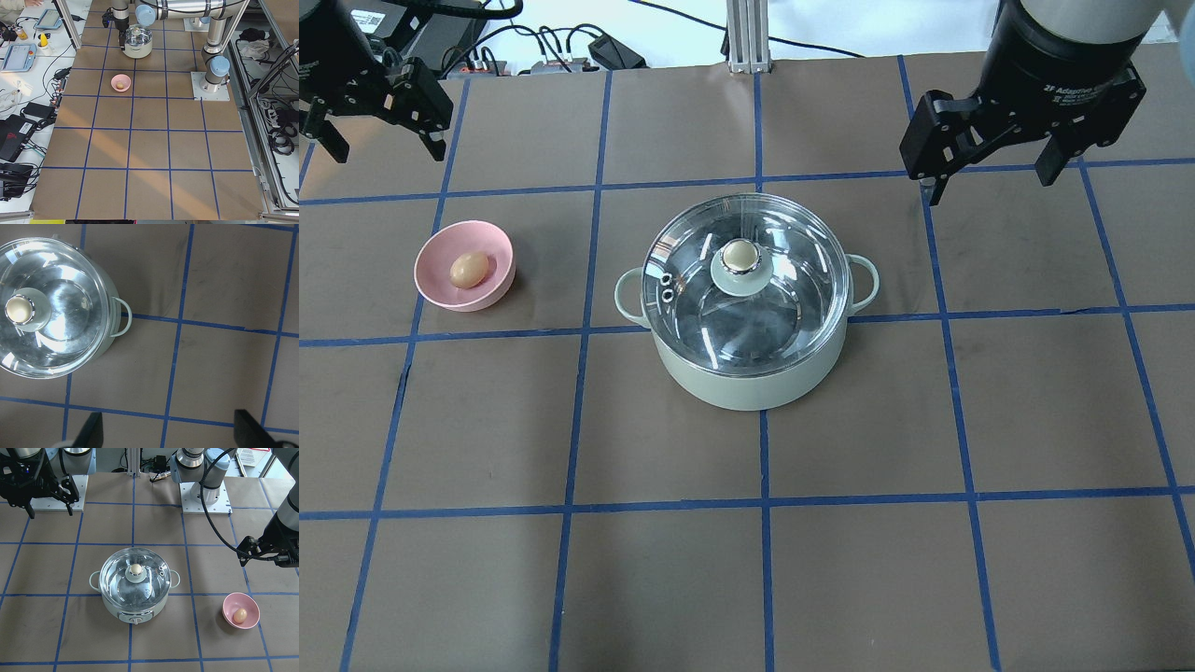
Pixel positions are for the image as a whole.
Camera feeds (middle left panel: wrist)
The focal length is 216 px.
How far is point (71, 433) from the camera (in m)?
0.528
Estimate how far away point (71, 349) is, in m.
0.424
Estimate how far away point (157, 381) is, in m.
0.516
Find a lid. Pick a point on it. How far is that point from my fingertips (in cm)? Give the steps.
Where the fingertips would meet: at (166, 415), depth ≈ 16.0 cm
Lid: at (70, 336), depth ≈ 43.3 cm
Ahead = object depth − fingertip depth = 43.3 − 16.0 = 27.3 cm
Right of the fingertips ≈ -17.5 cm
Down from the fingertips ≈ -5.7 cm
Distance = √(ahead² + right² + down²) = √(27.3² + (-17.5)² + (-5.7)²) = 32.9 cm
